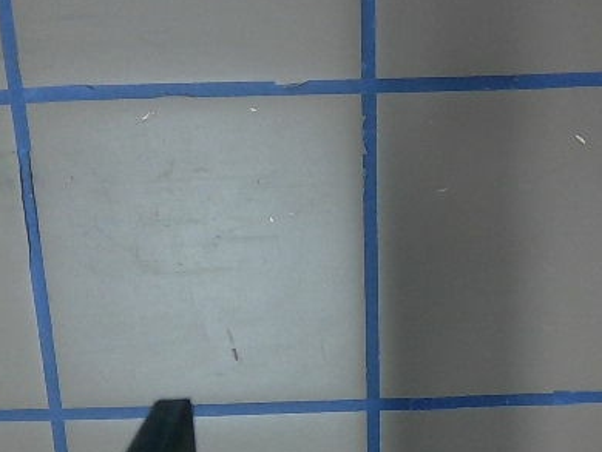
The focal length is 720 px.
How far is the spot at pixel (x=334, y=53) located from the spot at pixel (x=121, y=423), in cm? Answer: 32.1
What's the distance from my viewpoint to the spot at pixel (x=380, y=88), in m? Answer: 0.496
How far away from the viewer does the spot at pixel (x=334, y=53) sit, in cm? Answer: 49.3
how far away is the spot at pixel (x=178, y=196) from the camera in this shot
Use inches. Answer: 20.5
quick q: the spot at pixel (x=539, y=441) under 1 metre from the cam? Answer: Yes
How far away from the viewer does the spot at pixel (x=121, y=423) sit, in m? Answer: 0.563
